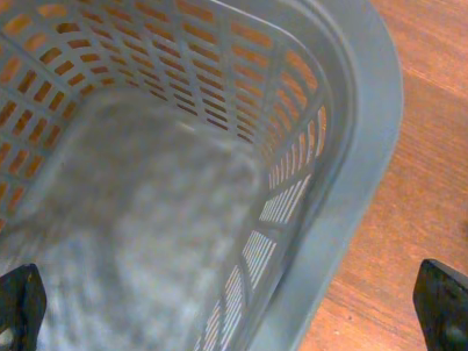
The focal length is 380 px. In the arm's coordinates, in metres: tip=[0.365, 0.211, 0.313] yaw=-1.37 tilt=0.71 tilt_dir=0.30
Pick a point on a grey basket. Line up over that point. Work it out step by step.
Grey basket: at (15, 26)
Going straight down, the gripper lands at: (257, 254)
Error right in the image ≈ -0.193 m
Error up in the image ≈ 0.182 m
Image right, in the arm's axes = (cos(yaw), sin(yaw)) = (cos(-1.37), sin(-1.37)) = (0.199, -0.980)
Image up, in the arm's axes = (-sin(yaw), cos(yaw)) = (0.980, 0.199)
Move = error right * image right + error up * image up = -0.193 * (0.199, -0.980) + 0.182 * (0.980, 0.199) = (0.140, 0.225) m
Target = tip + move = (0.365, 0.211) + (0.140, 0.225) = (0.505, 0.436) m
Length of the move = sqrt(0.140^2 + 0.225^2) = 0.265 m
Lined up already (within 0.02 m)? 0.265 >= 0.02, so no
